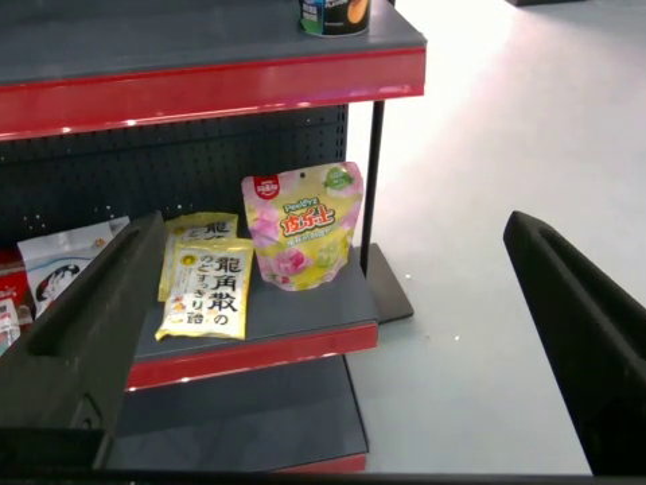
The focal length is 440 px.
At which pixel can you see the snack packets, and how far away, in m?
(303, 222), 0.653 m

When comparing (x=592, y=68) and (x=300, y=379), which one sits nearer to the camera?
(x=300, y=379)

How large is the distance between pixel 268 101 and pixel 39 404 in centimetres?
33.4

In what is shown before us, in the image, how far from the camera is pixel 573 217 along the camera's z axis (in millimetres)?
1703

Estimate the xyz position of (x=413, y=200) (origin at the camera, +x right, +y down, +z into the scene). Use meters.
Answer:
(0.347, -0.159, 1.715)

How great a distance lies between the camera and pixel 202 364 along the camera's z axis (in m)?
0.651

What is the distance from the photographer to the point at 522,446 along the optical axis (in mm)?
1108

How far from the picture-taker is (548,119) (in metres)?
2.111

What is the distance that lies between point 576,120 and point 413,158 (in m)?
0.848

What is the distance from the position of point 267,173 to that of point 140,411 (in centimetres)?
61.9

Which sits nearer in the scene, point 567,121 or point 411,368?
point 411,368

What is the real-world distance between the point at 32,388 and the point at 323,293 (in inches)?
26.17

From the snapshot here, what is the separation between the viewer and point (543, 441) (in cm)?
112.1

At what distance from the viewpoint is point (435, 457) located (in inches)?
42.41

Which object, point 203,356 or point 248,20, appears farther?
point 203,356

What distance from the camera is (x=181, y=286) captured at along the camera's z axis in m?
0.695

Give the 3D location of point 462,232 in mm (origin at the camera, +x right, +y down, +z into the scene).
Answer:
(497, -34, 1613)

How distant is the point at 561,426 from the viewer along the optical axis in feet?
3.756
